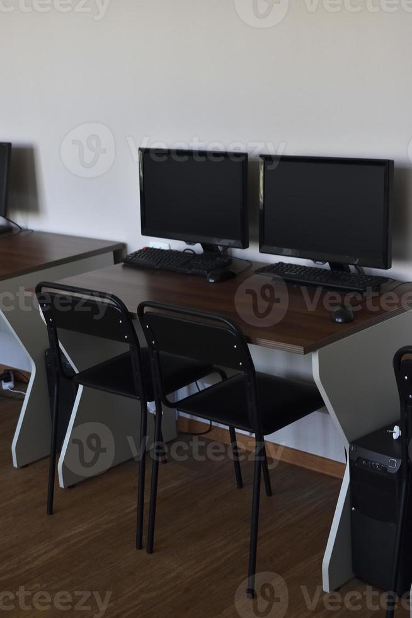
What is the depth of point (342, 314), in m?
2.361
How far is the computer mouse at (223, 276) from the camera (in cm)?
284.6
